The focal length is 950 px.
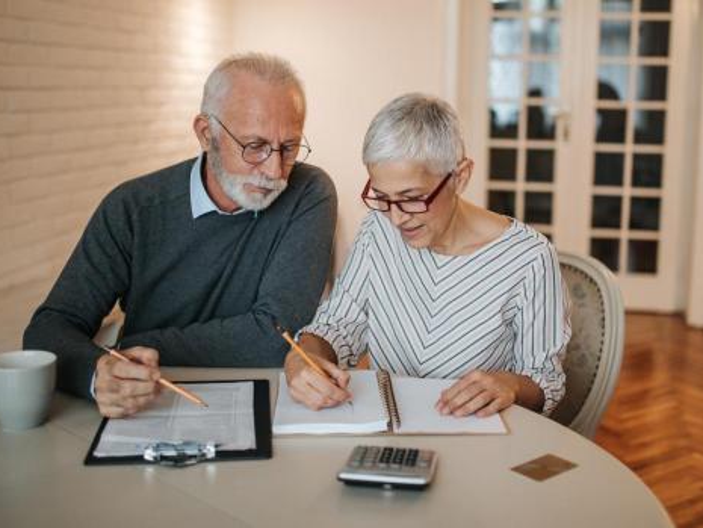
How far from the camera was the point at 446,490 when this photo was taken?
4.38 feet

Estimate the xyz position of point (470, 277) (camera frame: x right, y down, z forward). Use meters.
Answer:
(0.25, 0.03, 1.97)

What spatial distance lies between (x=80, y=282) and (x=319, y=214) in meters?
0.58

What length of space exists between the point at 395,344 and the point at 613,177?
4.12m

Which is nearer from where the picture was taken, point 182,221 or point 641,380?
point 182,221

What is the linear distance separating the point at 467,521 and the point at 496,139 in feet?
15.9

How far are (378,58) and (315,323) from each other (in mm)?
3827

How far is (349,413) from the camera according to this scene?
1.61 metres

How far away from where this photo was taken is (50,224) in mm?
3523

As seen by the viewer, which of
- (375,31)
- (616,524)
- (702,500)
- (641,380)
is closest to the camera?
(616,524)

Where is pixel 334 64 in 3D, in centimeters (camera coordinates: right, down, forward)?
(-10, -119, 565)

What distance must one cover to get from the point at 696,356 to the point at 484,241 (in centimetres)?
331

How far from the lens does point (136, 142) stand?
4284 mm

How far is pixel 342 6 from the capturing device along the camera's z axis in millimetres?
5609

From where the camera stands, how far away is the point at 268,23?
18.7 feet

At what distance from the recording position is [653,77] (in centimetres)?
564

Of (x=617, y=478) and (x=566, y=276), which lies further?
(x=566, y=276)

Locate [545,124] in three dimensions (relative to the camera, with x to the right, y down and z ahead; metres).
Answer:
(1.21, -0.87, 5.84)

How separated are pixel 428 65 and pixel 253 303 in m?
3.59

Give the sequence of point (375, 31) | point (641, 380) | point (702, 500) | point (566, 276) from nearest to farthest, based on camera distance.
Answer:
point (566, 276) < point (702, 500) < point (641, 380) < point (375, 31)

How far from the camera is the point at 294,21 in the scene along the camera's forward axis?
5.67 metres

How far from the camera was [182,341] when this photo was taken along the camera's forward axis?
202 centimetres

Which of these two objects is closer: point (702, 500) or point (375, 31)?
point (702, 500)
